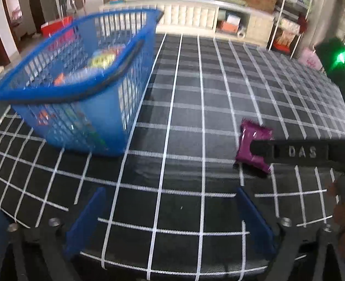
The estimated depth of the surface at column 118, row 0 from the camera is 116.3 cm.
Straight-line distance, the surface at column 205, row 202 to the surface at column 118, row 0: 182.8 cm.
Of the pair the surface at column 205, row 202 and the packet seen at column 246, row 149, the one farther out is the packet seen at column 246, row 149.
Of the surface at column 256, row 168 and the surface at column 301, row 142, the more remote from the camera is the surface at column 256, row 168.
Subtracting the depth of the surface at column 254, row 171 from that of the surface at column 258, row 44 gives 119.8 cm.
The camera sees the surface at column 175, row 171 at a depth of 20.5 cm.
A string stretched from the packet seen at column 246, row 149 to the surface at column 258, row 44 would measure 176.8 cm.
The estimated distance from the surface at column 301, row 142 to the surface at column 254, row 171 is 12.3 cm.
